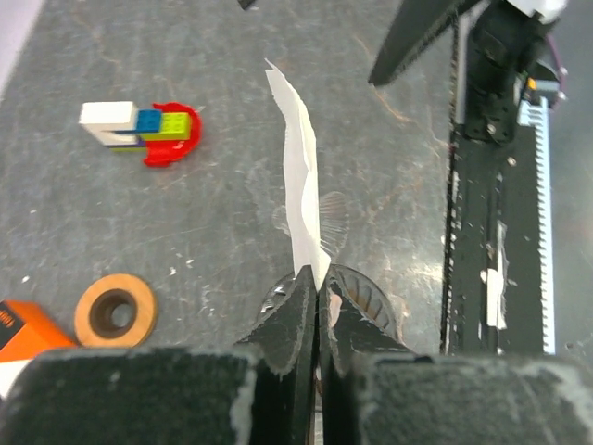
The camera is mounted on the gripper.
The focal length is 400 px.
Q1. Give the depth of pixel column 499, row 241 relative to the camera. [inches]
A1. Looks like 19.7 in.

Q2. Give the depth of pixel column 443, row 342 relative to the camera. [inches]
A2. Looks like 18.7 in.

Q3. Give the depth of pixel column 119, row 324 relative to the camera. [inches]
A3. Looks like 20.7 in.

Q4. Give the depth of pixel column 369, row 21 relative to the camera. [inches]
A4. Looks like 25.2 in.

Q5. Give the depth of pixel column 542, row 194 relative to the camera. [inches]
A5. Looks like 20.3 in.

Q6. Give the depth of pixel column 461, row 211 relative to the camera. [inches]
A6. Looks like 20.6 in.

